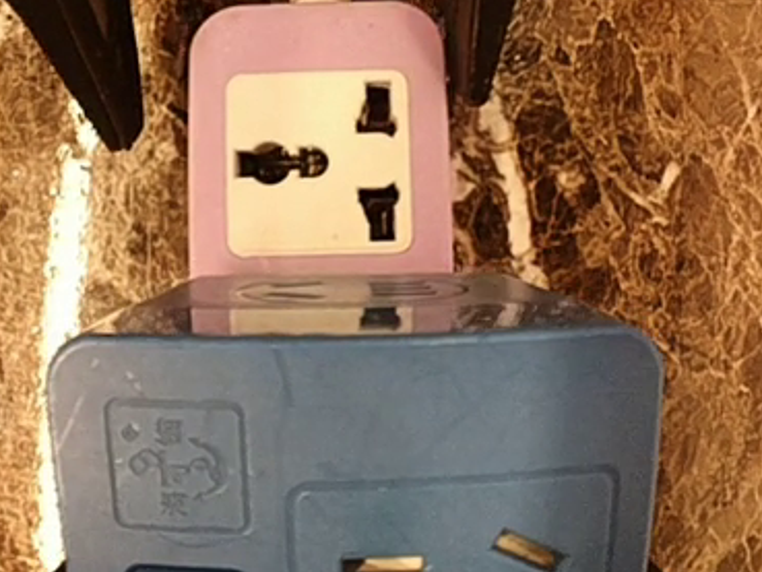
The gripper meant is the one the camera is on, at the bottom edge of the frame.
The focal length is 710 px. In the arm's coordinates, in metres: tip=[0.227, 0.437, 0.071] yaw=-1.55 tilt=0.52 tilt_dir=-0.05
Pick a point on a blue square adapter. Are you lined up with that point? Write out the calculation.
Blue square adapter: at (329, 478)
Spot straight below the gripper: (360, 549)
Error right in the image ≈ -0.004 m
Error up in the image ≈ 0.023 m
Image right, in the arm's axes = (cos(yaw), sin(yaw)) = (cos(-1.55), sin(-1.55)) = (0.021, -1.000)
Image up, in the arm's axes = (-sin(yaw), cos(yaw)) = (1.000, 0.021)
Move = error right * image right + error up * image up = -0.004 * (0.021, -1.000) + 0.023 * (1.000, 0.021) = (0.023, 0.004) m
New position = tip + move = (0.227, 0.437) + (0.023, 0.004) = (0.250, 0.441) m
Distance to move = sqrt(0.023^2 + 0.004^2) = 0.023 m
Lined up (within 0.02 m)? 0.023 >= 0.02, so no
